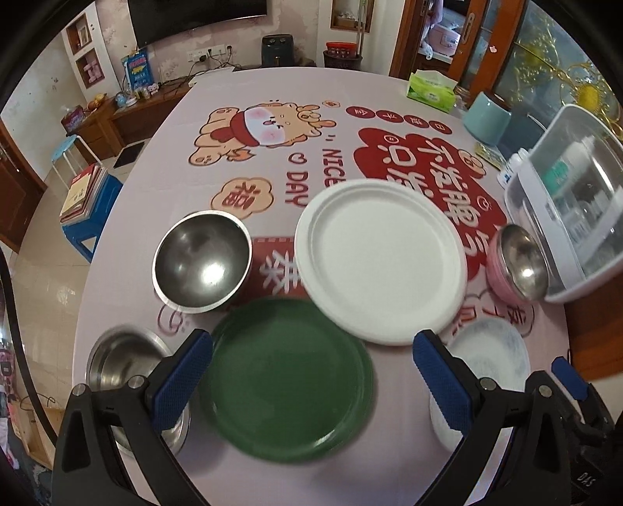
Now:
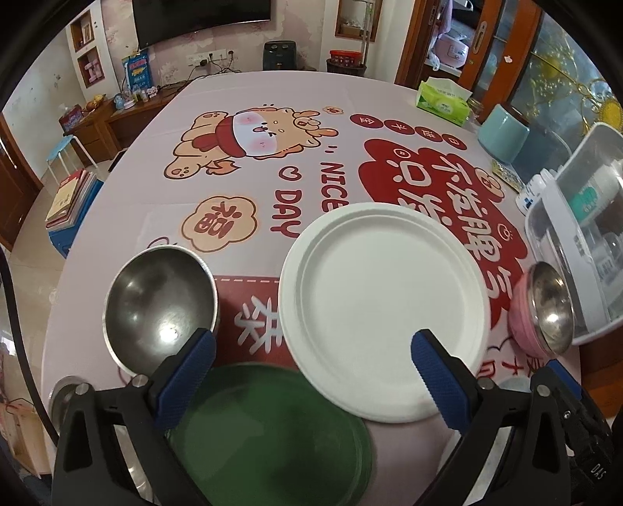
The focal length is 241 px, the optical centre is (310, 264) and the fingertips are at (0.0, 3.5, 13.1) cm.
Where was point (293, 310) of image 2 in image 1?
[307, 260]
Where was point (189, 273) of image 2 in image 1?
[229, 232]
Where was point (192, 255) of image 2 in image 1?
[231, 218]
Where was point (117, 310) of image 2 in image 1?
[164, 264]
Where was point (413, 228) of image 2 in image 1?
[400, 199]
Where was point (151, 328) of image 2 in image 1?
[194, 276]
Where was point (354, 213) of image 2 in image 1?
[350, 187]
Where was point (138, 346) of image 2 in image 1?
[184, 290]
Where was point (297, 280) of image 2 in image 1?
[308, 237]
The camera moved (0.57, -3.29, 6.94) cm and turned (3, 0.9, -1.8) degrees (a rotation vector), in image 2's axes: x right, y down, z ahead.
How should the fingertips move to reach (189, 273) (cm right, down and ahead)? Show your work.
Same point in image 1: (229, 232)
Lens distortion: too large to triangulate
Estimated depth ≈ 17.7 cm
Right of the camera ≈ -9.7 cm
Down from the camera ≈ 0.7 cm
Offset = (right, down, depth) − fingertips = (-9.7, 0.7, 17.7) − (0.0, 3.5, 13.1) = (-9.7, -2.8, 4.6) cm
If I closed now, would that point be between the fingertips? no
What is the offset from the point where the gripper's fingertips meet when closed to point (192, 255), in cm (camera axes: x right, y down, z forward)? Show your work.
Same point in image 1: (231, 218)
Lens distortion: too large to triangulate
Estimated depth ≈ 17.6 cm
Right of the camera ≈ -9.4 cm
Down from the camera ≈ -0.7 cm
Offset = (right, down, depth) − fingertips = (-9.4, -0.7, 17.6) − (0.0, 3.5, 13.1) = (-9.4, -4.2, 4.5) cm
If I closed now, would that point be between the fingertips? no
